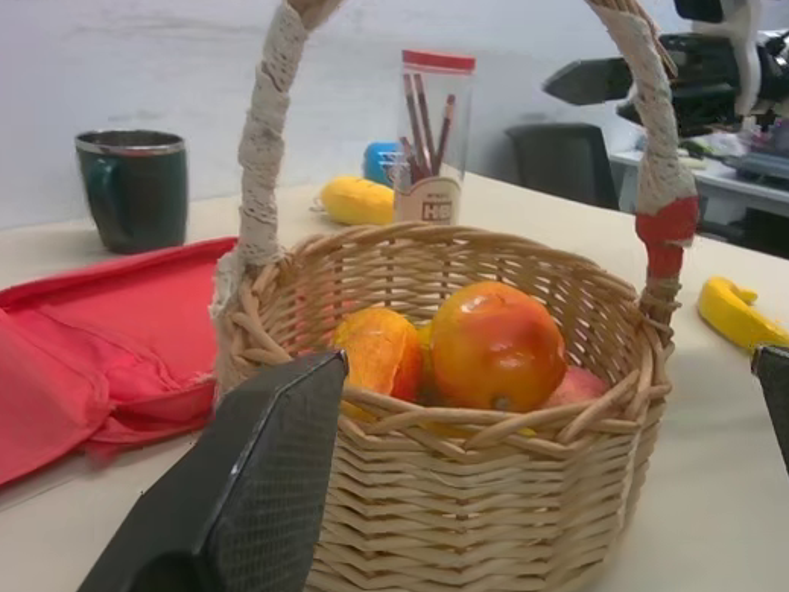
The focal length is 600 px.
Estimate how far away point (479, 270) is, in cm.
35.8
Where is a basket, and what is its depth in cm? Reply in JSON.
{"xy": [464, 513], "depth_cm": 19.9}
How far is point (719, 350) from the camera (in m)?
0.514
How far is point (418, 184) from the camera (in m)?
0.529
